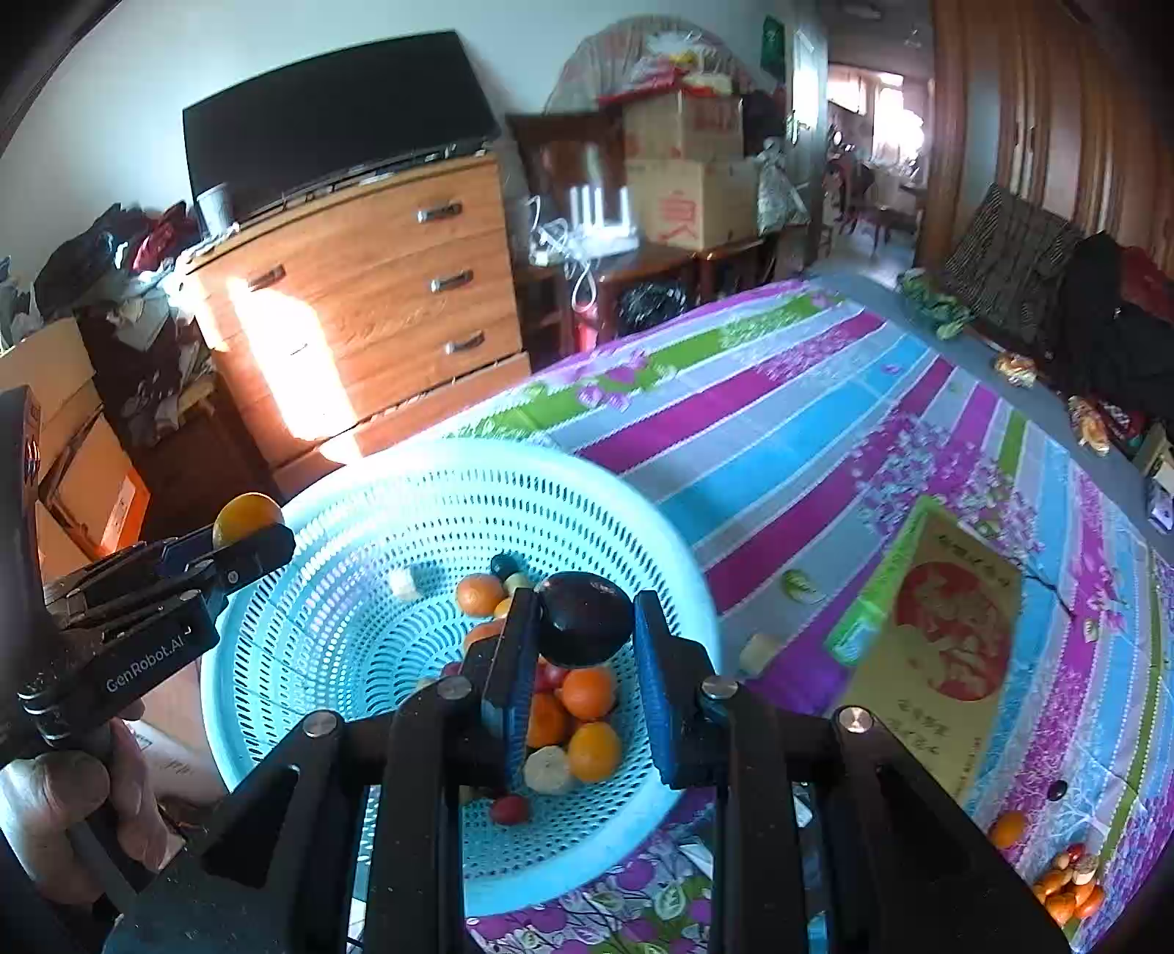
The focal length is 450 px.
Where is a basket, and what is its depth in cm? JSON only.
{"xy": [352, 514], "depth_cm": 33.3}
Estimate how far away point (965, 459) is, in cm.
48.2
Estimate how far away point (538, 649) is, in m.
0.111
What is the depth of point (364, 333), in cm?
91.6
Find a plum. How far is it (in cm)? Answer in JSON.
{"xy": [585, 618], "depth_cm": 11.1}
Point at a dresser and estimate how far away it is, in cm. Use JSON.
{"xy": [382, 293], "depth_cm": 88.8}
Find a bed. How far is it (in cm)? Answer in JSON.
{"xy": [807, 410], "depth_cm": 54.9}
